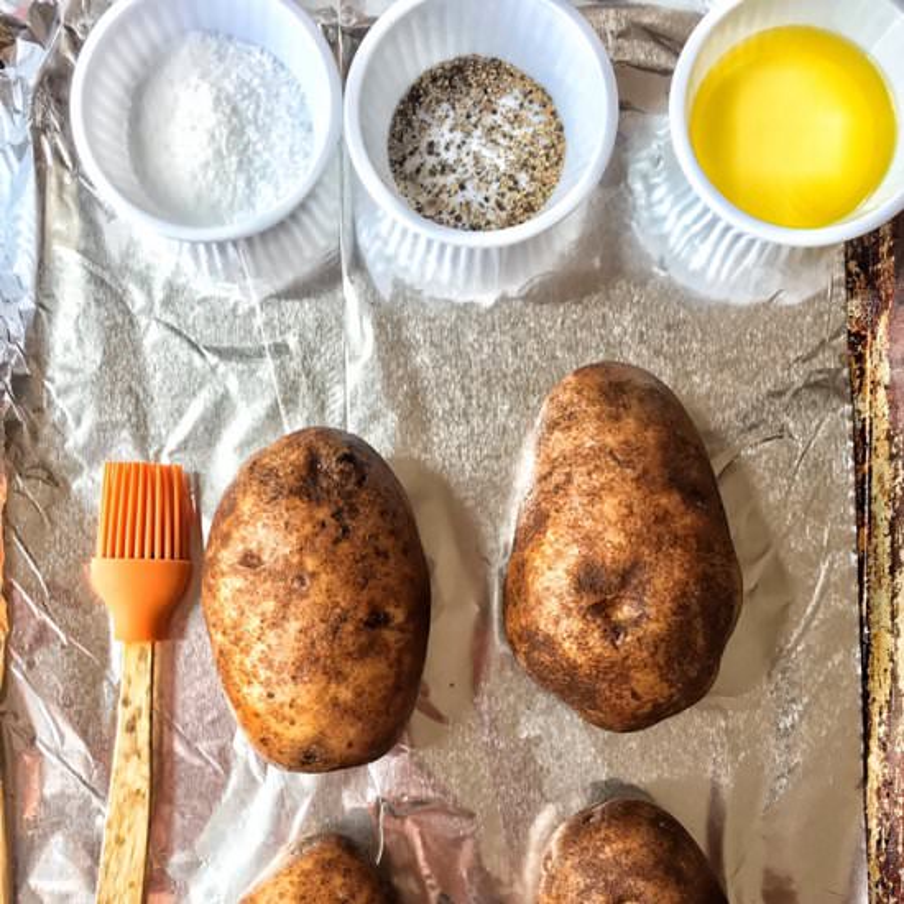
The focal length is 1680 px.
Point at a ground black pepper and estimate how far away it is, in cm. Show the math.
Pixel: (477, 145)
Endpoints: (400, 102), (554, 188)
Apparent span = sqrt((554 - 400)**2 + (188 - 102)**2) = 176 px
Physical span ~ 5.6 cm
Distance from the camera = focal length * physical span / apparent span = 1680 * 5.6 / 176 = 53.5 cm
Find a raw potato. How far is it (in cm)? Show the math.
Pixel: (620, 554)
Endpoints: (613, 364), (627, 728)
Apparent span = sqrt((627 - 613)**2 + (728 - 364)**2) = 364 px
Physical span ~ 10.6 cm
Distance from the camera = focal length * physical span / apparent span = 1680 * 10.6 / 364 = 48.9 cm
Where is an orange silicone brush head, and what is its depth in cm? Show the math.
Pixel: (142, 548)
Endpoints: (137, 641), (147, 464)
Apparent span = sqrt((147 - 137)**2 + (641 - 464)**2) = 177 px
Physical span ~ 5.5 cm
Distance from the camera = focal length * physical span / apparent span = 1680 * 5.5 / 177 = 52.2 cm
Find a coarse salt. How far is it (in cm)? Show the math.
Pixel: (219, 132)
Endpoints: (202, 226), (235, 40)
Apparent span = sqrt((235 - 202)**2 + (226 - 40)**2) = 189 px
Physical span ~ 5.9 cm
Distance from the camera = focal length * physical span / apparent span = 1680 * 5.9 / 189 = 52.4 cm
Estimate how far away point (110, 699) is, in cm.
52.9
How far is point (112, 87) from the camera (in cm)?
52.7
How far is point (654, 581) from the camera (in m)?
0.478
